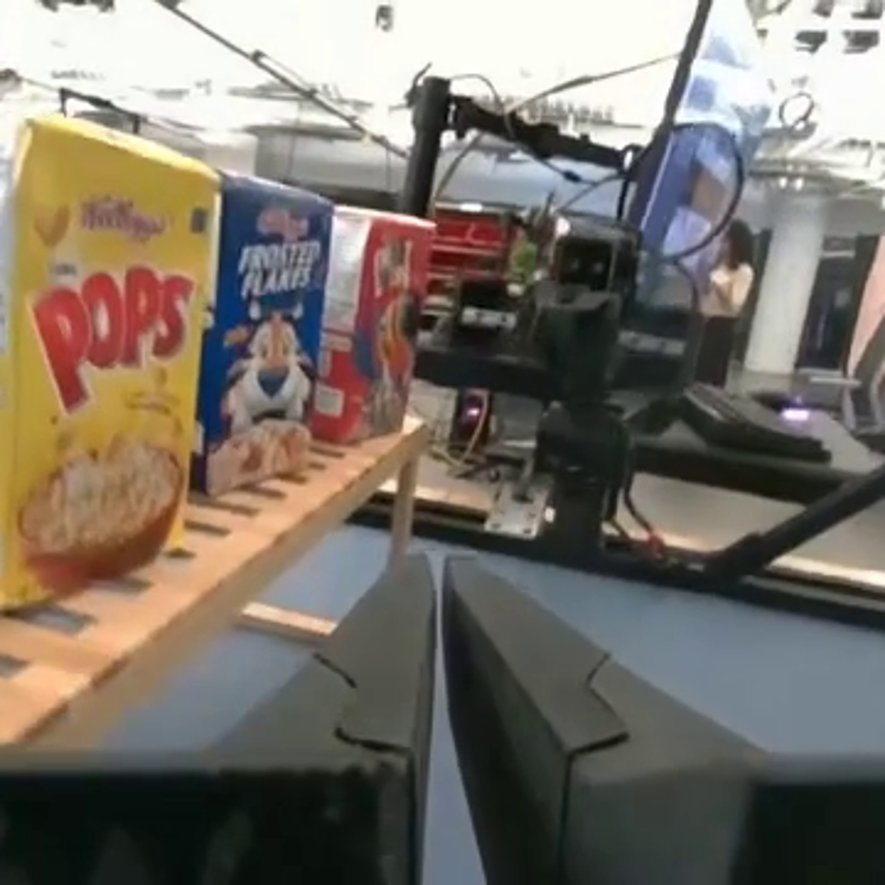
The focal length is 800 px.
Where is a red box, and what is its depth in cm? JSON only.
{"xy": [377, 279], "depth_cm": 41.4}
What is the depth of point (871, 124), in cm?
455.9
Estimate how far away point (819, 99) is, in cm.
460.0
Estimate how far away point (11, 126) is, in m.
0.177
